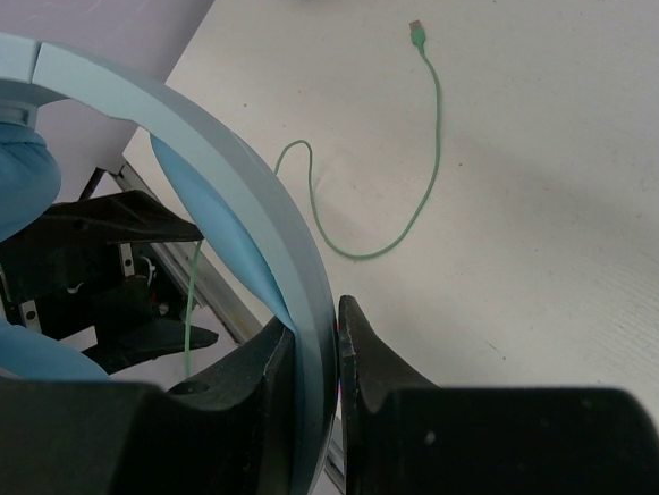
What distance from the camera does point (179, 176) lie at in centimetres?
10.5

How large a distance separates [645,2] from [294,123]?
0.400 m

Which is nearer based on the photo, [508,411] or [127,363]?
[508,411]

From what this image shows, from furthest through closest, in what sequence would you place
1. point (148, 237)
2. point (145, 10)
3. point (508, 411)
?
1. point (145, 10)
2. point (148, 237)
3. point (508, 411)

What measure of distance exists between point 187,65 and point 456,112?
55.3cm

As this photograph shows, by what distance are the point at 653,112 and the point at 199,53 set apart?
70.6 cm

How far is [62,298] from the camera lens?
1.103 feet

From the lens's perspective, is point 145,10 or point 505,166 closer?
point 505,166

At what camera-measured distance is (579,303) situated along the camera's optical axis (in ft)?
1.165

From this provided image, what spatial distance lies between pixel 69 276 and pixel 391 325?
28.5 cm

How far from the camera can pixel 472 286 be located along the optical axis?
410 mm

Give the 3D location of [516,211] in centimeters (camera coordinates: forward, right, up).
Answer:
(40.5, 17.3, 3.3)

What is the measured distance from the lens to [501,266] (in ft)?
1.309

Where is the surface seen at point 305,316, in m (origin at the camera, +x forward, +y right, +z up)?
(0.107, -0.006, -0.016)

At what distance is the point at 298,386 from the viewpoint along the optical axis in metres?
0.111

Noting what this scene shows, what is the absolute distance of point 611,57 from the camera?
15.40 inches

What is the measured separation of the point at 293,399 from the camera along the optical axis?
108 mm
